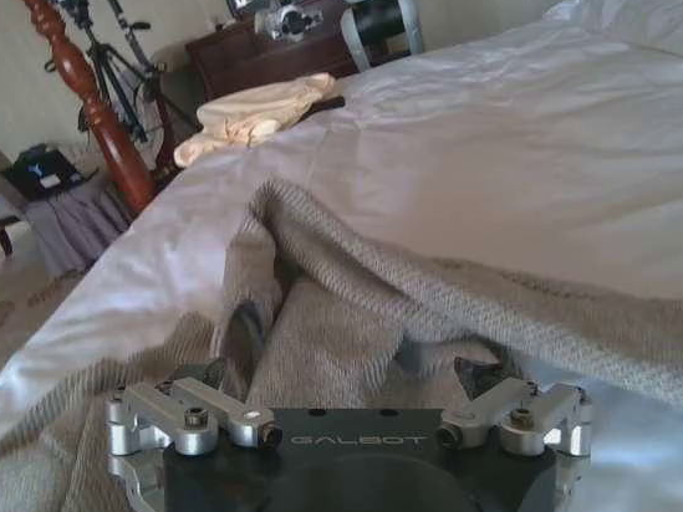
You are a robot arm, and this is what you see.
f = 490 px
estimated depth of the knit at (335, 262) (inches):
15
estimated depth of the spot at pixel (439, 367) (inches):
13
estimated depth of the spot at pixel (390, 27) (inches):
68
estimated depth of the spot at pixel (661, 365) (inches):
11
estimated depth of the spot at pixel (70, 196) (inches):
101
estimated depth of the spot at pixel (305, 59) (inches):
118
